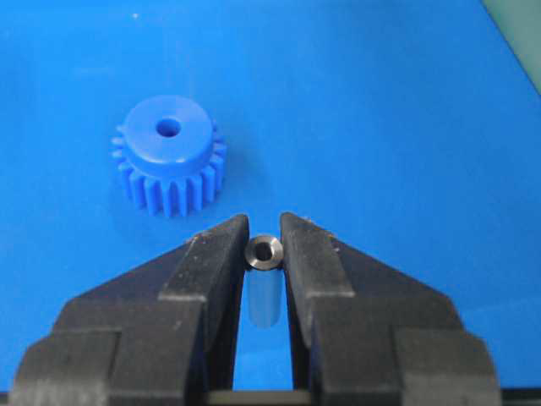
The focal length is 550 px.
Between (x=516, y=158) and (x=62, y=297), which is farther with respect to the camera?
(x=516, y=158)

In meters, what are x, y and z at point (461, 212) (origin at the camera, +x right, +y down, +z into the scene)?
(0.124, 0.001, 0.351)

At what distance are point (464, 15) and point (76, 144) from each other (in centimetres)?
33.2

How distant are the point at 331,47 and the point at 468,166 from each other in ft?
0.46

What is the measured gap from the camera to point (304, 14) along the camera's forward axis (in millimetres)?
445

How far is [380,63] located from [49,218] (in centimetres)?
26.4

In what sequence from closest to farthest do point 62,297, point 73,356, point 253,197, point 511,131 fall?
point 73,356, point 62,297, point 253,197, point 511,131

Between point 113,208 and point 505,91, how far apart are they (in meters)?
0.30

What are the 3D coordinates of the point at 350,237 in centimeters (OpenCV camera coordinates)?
(5.1, 1.6, 33.3)

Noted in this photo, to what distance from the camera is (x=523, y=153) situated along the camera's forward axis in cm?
38.3

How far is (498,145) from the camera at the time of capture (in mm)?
385

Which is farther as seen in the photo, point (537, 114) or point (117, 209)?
point (537, 114)

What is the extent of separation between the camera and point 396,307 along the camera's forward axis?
8.2 cm

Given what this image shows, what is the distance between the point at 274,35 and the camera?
1.398ft

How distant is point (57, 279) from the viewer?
11.78 inches

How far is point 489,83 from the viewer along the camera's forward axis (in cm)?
41.9

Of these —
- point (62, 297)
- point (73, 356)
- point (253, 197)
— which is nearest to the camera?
point (73, 356)

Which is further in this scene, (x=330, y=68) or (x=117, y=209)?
(x=330, y=68)

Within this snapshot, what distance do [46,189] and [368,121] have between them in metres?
0.22

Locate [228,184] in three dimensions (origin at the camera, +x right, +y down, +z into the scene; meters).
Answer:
(-0.024, -0.016, 0.345)

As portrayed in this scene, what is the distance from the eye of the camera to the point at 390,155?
0.37 meters

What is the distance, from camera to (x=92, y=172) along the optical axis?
34.0 cm

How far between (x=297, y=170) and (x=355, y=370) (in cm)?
29.1
